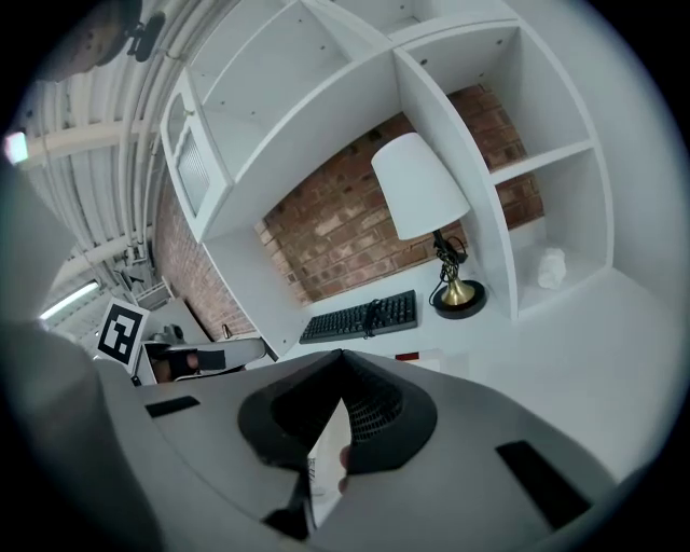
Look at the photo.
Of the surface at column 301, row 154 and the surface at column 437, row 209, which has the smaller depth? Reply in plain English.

The surface at column 437, row 209 is nearer the lens.

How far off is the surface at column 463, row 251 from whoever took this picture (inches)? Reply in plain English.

Maybe 16.2 in.

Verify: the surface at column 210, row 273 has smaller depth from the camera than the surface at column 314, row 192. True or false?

False

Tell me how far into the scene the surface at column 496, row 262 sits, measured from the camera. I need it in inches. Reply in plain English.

Close to 9.3 in.

